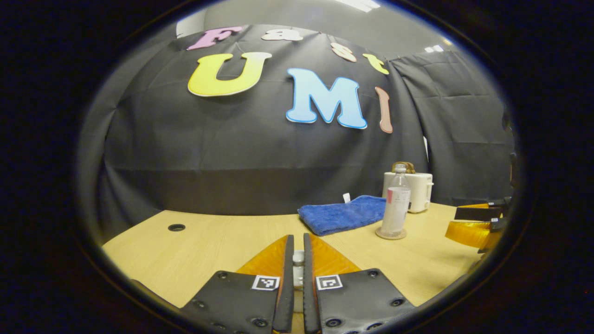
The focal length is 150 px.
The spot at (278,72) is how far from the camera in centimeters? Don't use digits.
fifty-two centimetres
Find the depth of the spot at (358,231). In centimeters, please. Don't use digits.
thirty-seven centimetres
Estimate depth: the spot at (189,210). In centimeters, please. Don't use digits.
forty-four centimetres
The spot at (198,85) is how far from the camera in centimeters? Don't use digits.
forty-one centimetres
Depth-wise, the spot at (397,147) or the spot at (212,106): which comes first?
the spot at (212,106)
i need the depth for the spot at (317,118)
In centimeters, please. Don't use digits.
fifty-seven centimetres
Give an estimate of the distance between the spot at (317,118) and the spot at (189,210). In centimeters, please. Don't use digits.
sixty-five centimetres
